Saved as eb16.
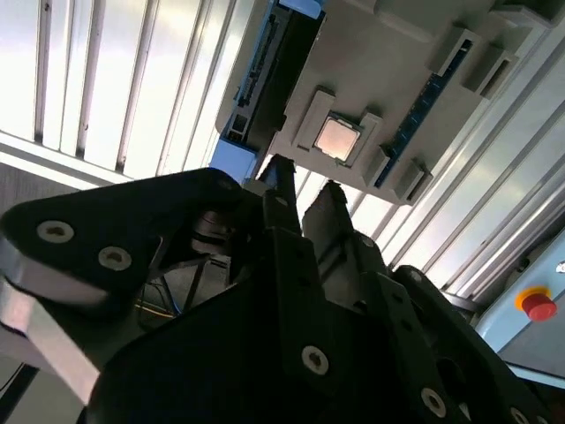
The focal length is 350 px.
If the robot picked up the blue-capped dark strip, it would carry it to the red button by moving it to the right in the frame.
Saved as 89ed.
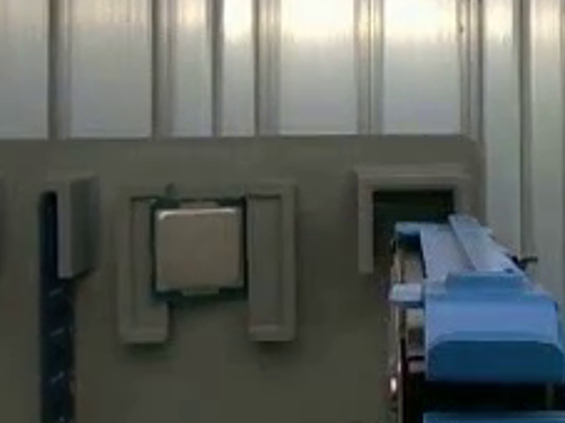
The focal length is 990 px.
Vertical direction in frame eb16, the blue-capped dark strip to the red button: down.
